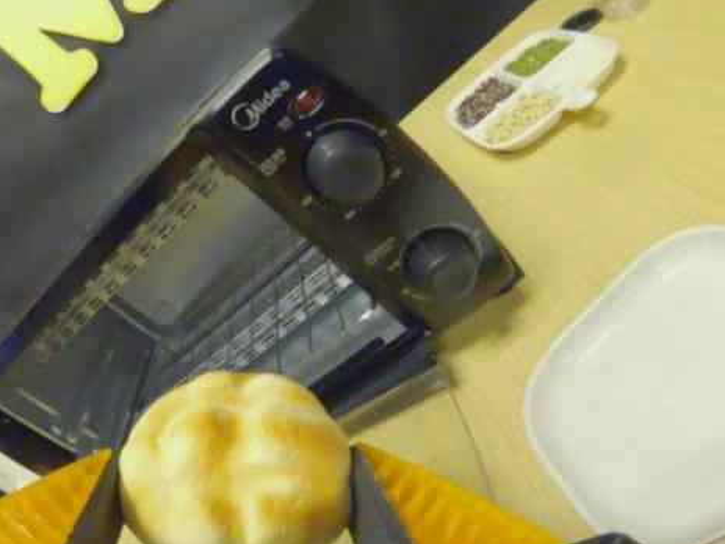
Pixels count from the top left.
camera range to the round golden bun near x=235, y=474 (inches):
4.6
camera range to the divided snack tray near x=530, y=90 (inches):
16.8
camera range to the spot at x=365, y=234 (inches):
10.2
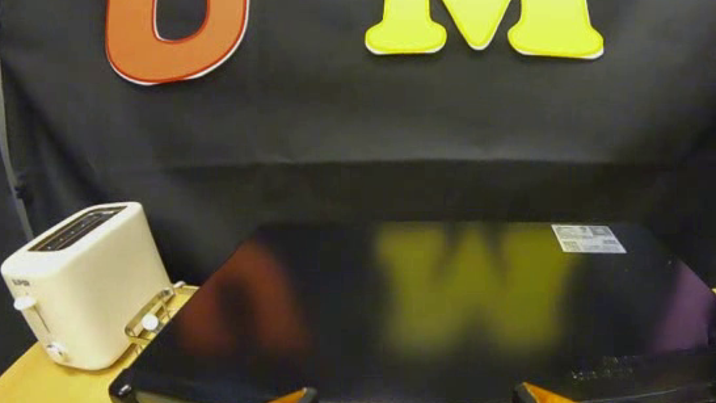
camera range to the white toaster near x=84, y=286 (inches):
14.5
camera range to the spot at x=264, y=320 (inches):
7.5
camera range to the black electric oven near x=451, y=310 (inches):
7.3
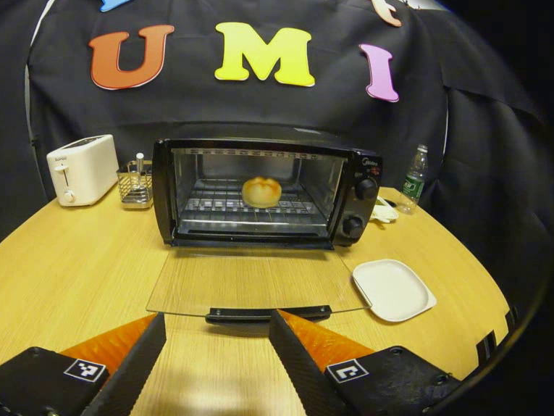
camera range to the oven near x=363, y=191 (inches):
12.7
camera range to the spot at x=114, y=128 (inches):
23.0
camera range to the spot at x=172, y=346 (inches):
7.2
